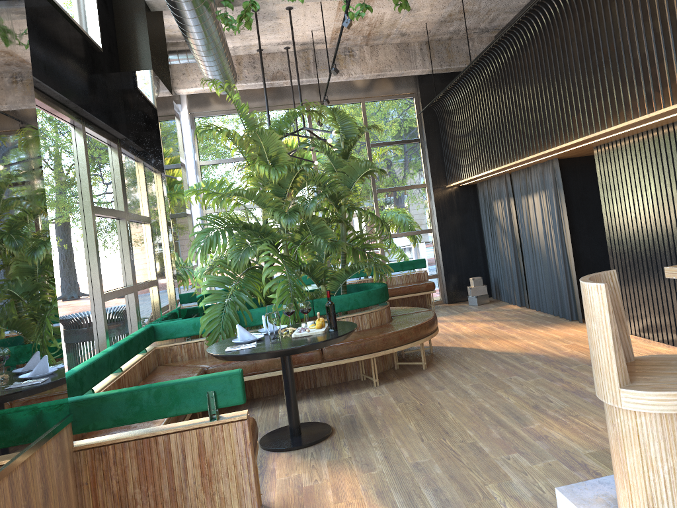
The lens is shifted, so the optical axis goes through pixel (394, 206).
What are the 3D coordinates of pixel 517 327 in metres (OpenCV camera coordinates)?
(1.55, 1.51, 7.38)

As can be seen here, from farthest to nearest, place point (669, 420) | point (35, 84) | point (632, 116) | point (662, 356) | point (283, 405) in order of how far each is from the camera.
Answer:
1. point (283, 405)
2. point (632, 116)
3. point (35, 84)
4. point (662, 356)
5. point (669, 420)

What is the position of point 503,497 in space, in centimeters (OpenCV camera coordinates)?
(56, 148, 299)

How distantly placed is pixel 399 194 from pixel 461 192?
1102 mm

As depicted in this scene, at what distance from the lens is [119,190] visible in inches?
218

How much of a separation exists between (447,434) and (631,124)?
9.46 feet

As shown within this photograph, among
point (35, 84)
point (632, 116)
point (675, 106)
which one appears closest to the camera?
point (35, 84)

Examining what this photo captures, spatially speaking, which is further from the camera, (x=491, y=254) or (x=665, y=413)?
(x=491, y=254)

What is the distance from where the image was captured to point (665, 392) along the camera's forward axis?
213 centimetres

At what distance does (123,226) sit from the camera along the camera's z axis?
552 cm

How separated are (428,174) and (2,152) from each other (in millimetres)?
8400

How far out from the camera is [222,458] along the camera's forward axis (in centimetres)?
280

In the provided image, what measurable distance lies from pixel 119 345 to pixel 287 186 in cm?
246

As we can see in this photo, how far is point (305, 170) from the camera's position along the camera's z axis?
19.5ft

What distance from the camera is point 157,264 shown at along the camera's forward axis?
18.4ft

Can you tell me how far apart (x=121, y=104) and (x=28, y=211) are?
3.35 meters

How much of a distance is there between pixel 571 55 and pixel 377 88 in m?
5.10

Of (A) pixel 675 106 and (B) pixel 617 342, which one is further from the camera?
(A) pixel 675 106

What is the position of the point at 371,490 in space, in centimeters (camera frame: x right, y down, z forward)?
(-12, 158, 328)

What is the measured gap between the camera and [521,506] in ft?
9.44

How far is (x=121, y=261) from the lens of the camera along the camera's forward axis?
544cm

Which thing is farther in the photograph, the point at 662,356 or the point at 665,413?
the point at 662,356

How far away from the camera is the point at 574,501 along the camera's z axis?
257cm
